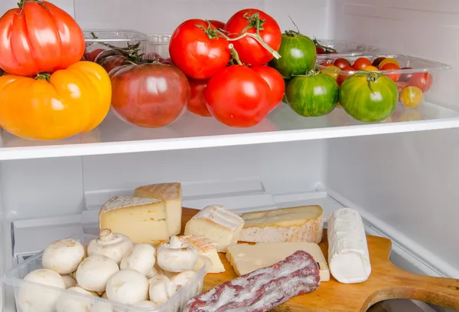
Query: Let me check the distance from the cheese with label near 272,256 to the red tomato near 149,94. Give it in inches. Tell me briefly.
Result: Just about 11.3 in.
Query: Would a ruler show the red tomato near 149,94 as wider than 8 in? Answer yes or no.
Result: no
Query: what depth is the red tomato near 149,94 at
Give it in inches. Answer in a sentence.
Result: I'd say 37.6 in.
